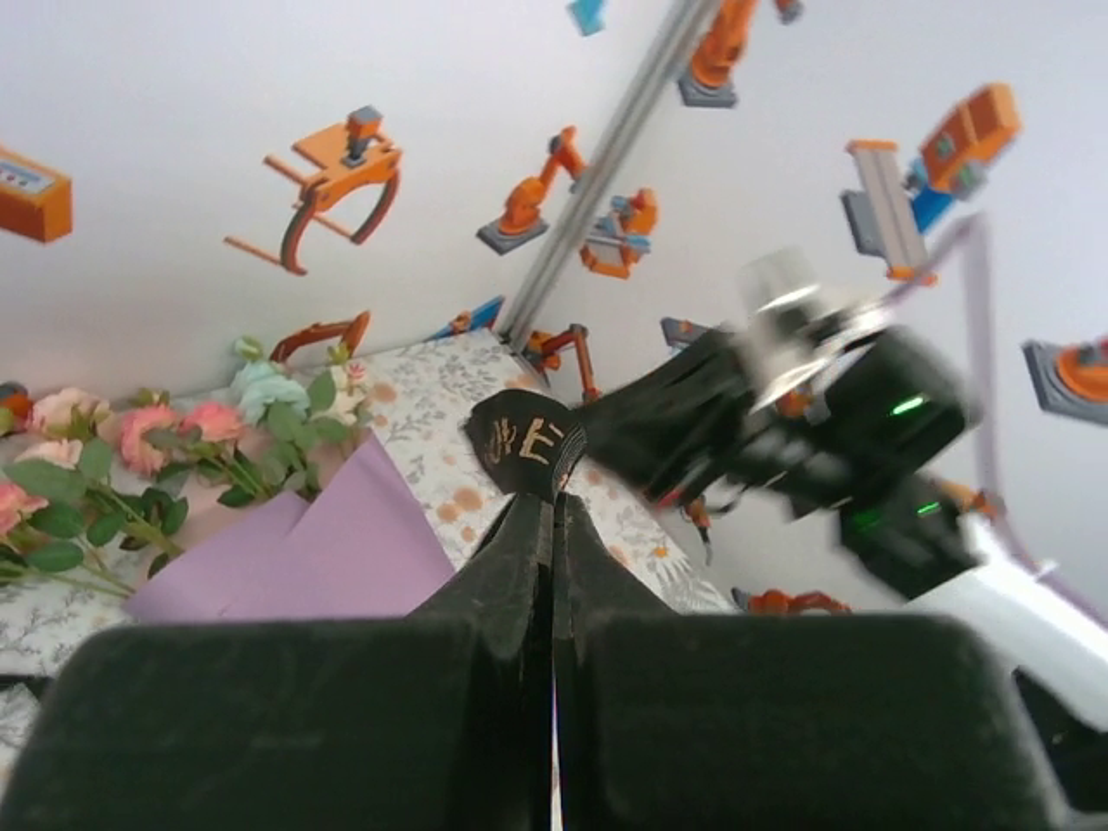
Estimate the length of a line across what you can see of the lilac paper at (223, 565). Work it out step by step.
Real size ≈ 6.0 cm
Opposite edges: (203, 542), (243, 589)
Apparent size = √((243 - 203)² + (589 - 542)²) = 62 px
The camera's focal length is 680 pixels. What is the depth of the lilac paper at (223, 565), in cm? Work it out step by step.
Distance from the camera = focal length · real size / apparent size = 680 · 6.0 / 62 = 65.8 cm
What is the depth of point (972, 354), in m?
0.761
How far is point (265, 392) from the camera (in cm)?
79.8
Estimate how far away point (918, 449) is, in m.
0.390
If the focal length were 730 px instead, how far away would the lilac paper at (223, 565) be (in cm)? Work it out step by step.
Distance from the camera = focal length · real size / apparent size = 730 · 6.0 / 62 = 70.6 cm
